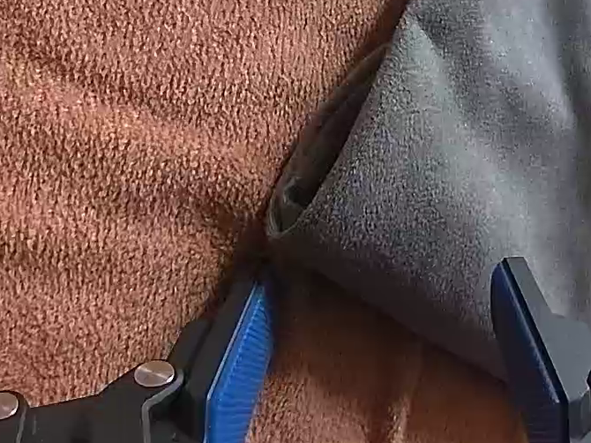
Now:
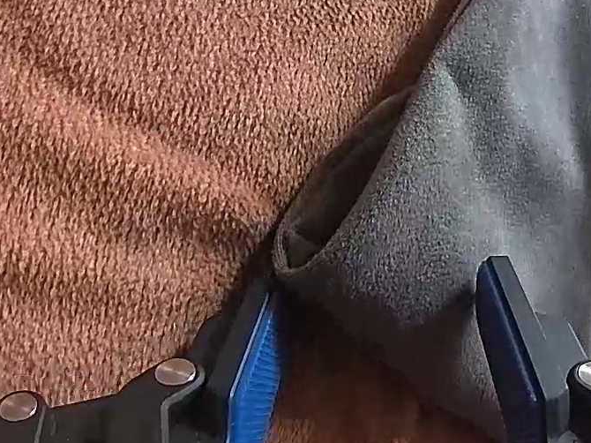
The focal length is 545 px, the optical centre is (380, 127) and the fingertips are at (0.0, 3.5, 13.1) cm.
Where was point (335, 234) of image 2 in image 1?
[320, 188]
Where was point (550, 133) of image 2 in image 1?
[535, 76]
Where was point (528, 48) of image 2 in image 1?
out of view
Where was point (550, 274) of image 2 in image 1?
[545, 217]
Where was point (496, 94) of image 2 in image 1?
[472, 43]
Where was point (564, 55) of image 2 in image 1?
out of view
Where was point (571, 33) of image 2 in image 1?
out of view
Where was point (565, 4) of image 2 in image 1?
out of view
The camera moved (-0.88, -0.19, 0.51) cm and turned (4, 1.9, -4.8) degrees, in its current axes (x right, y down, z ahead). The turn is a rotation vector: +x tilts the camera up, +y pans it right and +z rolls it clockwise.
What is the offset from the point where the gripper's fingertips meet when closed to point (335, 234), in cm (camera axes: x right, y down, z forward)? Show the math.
Match in image 1: (320, 188)
Lens distortion: small
Without the rotation = (320, 188) rotated by (-4, -1.9, 4.8) degrees = (294, 221)
Disparity in x = 294 - 335 = -41 px
Pixels from centre = 294 - 380 = -86 px
Depth = (focal length * move right - pixels from centre * move ahead) / disparity = (545 * (-0.88) - (-86) * 0.51) / (-41) = (-479.6 - (-43.86)) / (-41) = -435.74 / (-41) = 10.6 cm
Right of the camera = (x - centre x) * depth / focal length = (335 - 380) * 10.6 / 545 = -0.9 cm
Down from the camera = (y - centre y) * depth / focal length = (234 - 127) * 10.6 / 545 = 2.1 cm
From the fingertips = (right, down, depth) - fingertips = (-0.9, 2.1, 10.6) - (0.0, 3.5, 13.1) = (-0.9, -1.4, -2.5) cm
Between the fingers? no
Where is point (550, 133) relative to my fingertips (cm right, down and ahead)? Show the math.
Match in image 1: (535, 76)
Lens distortion: small
Without the rotation = (535, 76) rotated by (-4, -1.9, 4.8) degrees = (517, 127)
Disparity in x = 517 - 550 = -33 px
Pixels from centre = 517 - 380 = 137 px
Depth = (focal length * move right - pixels from centre * move ahead) / disparity = (545 * (-0.88) - 137 * 0.51) / (-33) = (-479.6 - 69.87) / (-33) = -549.47 / (-33) = 16.7 cm
Right of the camera: about 5.4 cm
Down from the camera: about 0.2 cm
From the fingertips = (right, down, depth) - fingertips = (5.4, 0.2, 16.7) - (0.0, 3.5, 13.1) = (5.4, -3.3, 3.6) cm
Between the fingers? no
